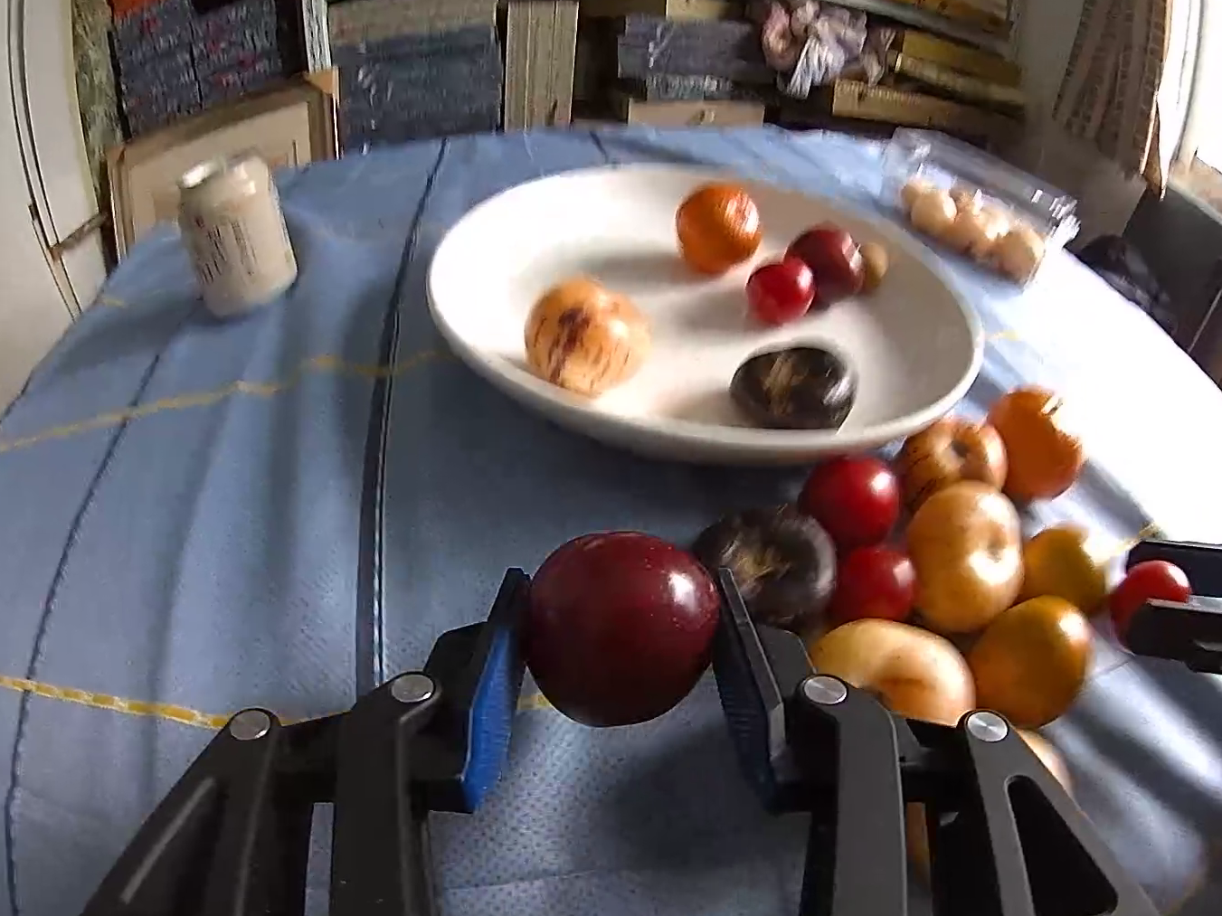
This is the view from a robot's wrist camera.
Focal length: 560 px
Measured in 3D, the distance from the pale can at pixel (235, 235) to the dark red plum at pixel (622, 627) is 11.6 inches.
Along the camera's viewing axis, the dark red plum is 3.7 inches out.
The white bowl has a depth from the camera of 9.2 inches.
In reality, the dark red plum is 1.4 inches wide.
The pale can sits 9.3 inches from the camera.
